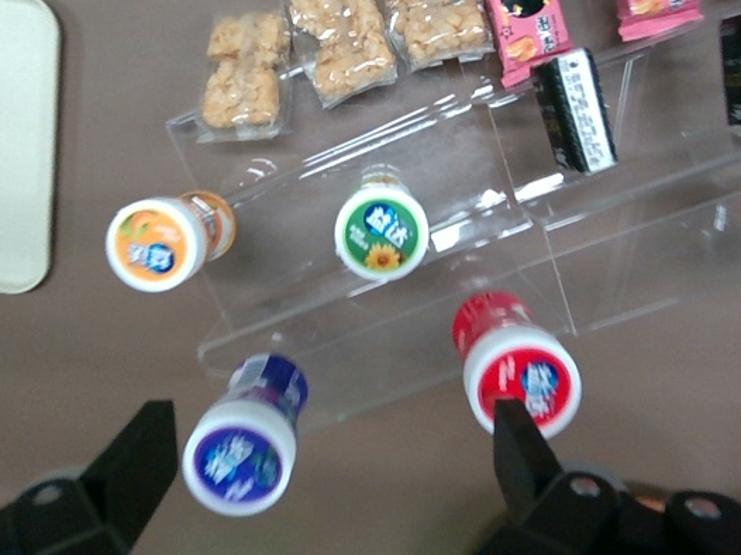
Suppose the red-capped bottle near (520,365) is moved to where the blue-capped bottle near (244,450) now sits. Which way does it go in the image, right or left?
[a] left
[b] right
a
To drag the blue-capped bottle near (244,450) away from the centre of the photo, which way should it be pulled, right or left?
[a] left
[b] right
a
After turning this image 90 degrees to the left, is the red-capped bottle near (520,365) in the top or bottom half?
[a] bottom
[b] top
b
